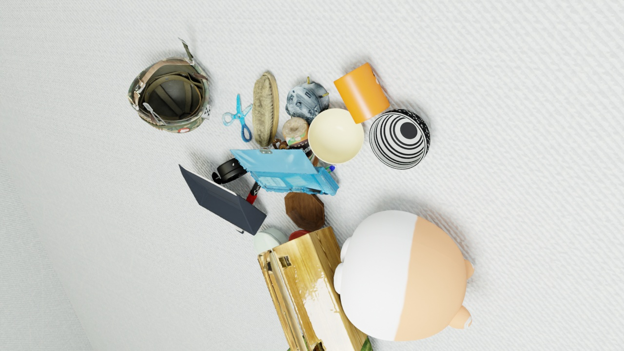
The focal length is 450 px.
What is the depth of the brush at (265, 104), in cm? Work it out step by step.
Edge pixels: (265, 72), (265, 147)
Physical span parallel to the image plane ≈ 18.3 cm
Span in pixels = 147 − 72 = 75 px
Distance from the camera = focal length × physical span ÷ span in pixels = 450 × 18.3 ÷ 75 = 109.8 cm
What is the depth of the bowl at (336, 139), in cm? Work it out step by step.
Edge pixels: (307, 136), (364, 136)
Physical span parallel to the image plane ≈ 12.3 cm
Span in pixels = 364 − 307 = 57 px
Distance from the camera = focal length × physical span ÷ span in pixels = 450 × 12.3 ÷ 57 = 97.1 cm
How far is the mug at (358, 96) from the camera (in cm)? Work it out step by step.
Edge pixels: (350, 71), (374, 116)
Physical span parallel to the image plane ≈ 10.3 cm
Span in pixels = √((374 − 350)² + (116 − 71)²) = 51 px
Distance from the camera = focal length × physical span ÷ span in pixels = 450 × 10.3 ÷ 51 = 90.9 cm
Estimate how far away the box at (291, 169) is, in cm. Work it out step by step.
Edge pixels: (230, 150), (338, 186)
Physical span parallel to the image plane ≈ 27.2 cm
Span in pixels = √((338 − 230)² + (186 − 150)²) = 114 px
Distance from the camera = focal length × physical span ÷ span in pixels = 450 × 27.2 ÷ 114 = 107.4 cm
